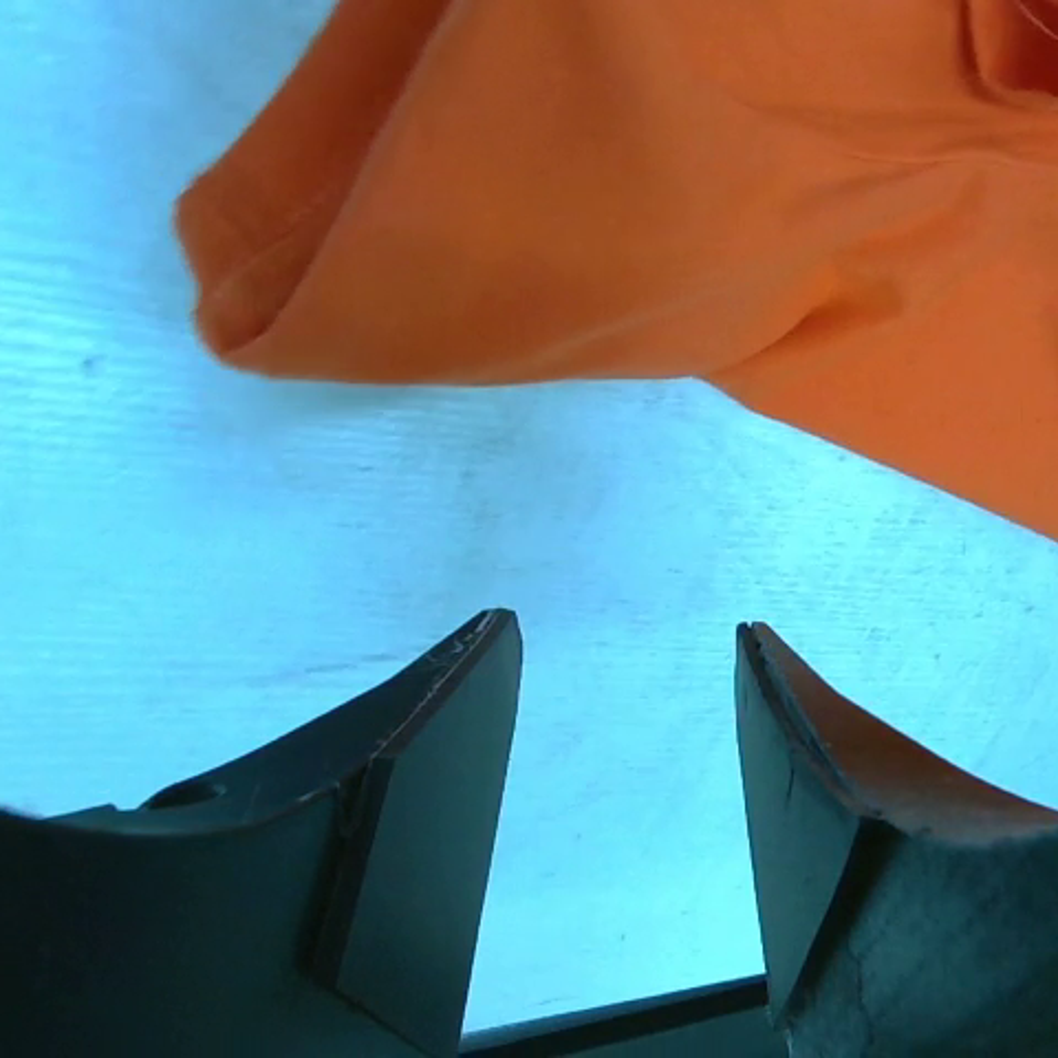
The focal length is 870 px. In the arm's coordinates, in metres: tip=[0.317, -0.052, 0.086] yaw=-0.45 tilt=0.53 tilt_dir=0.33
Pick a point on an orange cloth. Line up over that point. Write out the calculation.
Orange cloth: at (1021, 247)
Going straight down, the gripper lands at: (519, 469)
Error right in the picture ≈ 0.132 m
Error up in the picture ≈ 0.044 m
Picture right, in the arm's axes = (cos(yaw), sin(yaw)) = (cos(-0.45), sin(-0.45)) = (0.900, -0.435)
Picture up, in the arm's axes = (-sin(yaw), cos(yaw)) = (0.435, 0.900)
Move = error right × picture right + error up × picture up = 0.132 × (0.900, -0.435) + 0.044 × (0.435, 0.900) = (0.138, -0.018) m
Target = tip + move = (0.317, -0.052) + (0.138, -0.018) = (0.455, -0.070) m
Length of the move = √(0.138² + (-0.018)²) = 0.139 m
Lined up to begin with (within 0.02 m)? 0.139 ≥ 0.02, so no
